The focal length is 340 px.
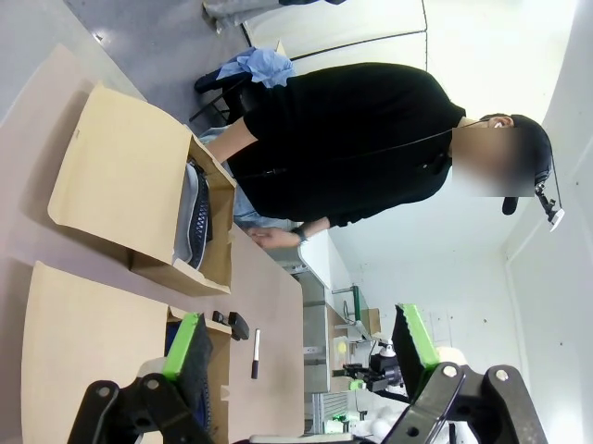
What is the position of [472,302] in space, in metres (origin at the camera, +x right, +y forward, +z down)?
(1.996, 3.397, 0.855)

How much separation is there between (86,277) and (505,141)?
88.8 cm

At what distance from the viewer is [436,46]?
2.500 m

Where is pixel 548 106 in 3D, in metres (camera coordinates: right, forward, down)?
(2.624, 2.623, -1.249)

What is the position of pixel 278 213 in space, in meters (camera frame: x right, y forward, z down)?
(-0.052, 0.976, -0.040)

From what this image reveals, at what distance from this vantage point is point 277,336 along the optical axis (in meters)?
1.010

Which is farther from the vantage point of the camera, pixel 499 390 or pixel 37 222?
pixel 37 222

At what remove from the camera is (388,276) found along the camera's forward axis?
156.97 inches

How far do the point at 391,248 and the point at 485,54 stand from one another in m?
2.442

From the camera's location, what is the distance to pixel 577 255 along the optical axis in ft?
7.347

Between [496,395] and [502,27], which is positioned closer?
[496,395]

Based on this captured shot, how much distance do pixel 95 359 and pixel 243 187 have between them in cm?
68.9

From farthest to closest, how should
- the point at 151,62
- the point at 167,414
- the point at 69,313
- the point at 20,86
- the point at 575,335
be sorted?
1. the point at 575,335
2. the point at 151,62
3. the point at 20,86
4. the point at 69,313
5. the point at 167,414

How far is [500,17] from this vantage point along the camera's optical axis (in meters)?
2.114

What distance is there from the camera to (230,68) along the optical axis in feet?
6.694

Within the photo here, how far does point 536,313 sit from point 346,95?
3.350 m

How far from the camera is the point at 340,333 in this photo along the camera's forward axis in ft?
7.764

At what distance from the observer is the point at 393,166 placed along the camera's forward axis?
805 mm

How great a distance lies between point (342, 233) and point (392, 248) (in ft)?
2.186

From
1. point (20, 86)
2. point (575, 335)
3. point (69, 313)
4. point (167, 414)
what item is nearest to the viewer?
point (167, 414)

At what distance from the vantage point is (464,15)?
2.210m

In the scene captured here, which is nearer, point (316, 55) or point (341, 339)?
point (341, 339)

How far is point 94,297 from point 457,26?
3.136 m
